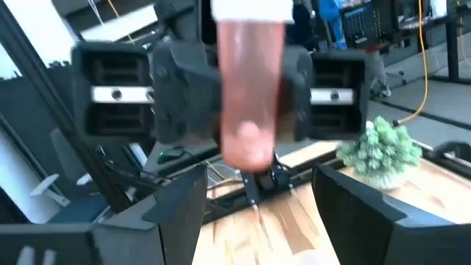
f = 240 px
To face the orange white-capped medicine bottle @ (251, 20) head-on, the hand should translate 0.3 inches left and 2.5 inches up.
In camera coordinates, the orange white-capped medicine bottle @ (251, 20) has a depth of 3.3 inches.
